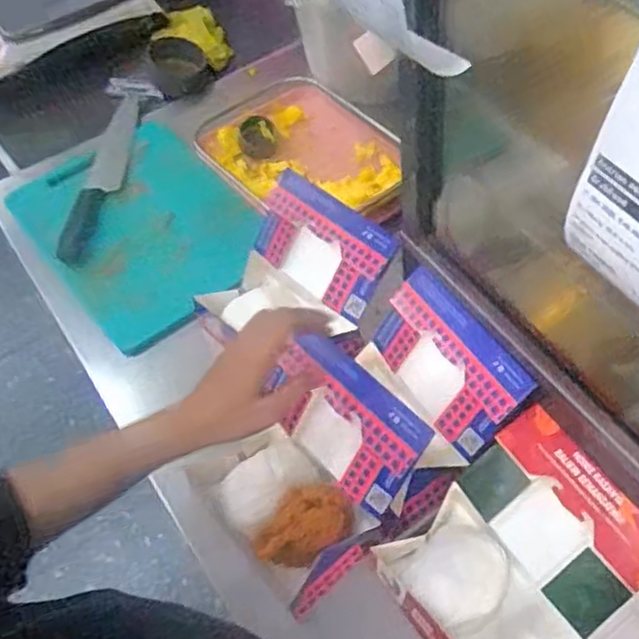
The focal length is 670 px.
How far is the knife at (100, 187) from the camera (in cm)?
97.3
